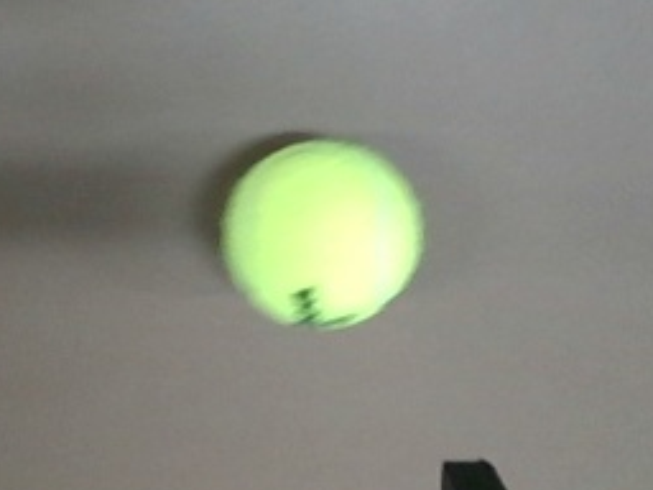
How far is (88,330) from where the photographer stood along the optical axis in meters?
0.390

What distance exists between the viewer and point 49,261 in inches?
14.88

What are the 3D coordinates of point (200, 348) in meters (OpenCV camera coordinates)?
(-0.052, 0.041, 0.401)

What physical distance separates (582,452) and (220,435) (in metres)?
0.157

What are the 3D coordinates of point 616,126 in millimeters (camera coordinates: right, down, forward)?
(114, -48, 404)

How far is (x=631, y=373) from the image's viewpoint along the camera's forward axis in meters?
0.442

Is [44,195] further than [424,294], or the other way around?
[424,294]

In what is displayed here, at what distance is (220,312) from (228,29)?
0.371 feet

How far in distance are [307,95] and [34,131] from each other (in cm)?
10.5

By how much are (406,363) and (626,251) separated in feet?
0.332

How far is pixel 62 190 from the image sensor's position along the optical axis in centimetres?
37.0

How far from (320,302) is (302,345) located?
0.069 metres

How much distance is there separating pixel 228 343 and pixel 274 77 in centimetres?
10.9

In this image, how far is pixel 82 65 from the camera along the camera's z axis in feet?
1.169

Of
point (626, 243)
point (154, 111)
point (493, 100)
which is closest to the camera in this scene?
point (154, 111)

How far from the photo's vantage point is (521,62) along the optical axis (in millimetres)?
389

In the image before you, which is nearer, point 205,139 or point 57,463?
point 205,139

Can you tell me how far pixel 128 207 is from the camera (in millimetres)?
377

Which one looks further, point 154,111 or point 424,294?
point 424,294

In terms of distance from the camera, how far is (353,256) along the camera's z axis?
340 millimetres

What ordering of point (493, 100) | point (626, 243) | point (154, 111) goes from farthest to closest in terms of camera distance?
point (626, 243)
point (493, 100)
point (154, 111)

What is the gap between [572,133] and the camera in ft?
1.320

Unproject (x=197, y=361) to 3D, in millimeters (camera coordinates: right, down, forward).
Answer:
(-53, 46, 403)
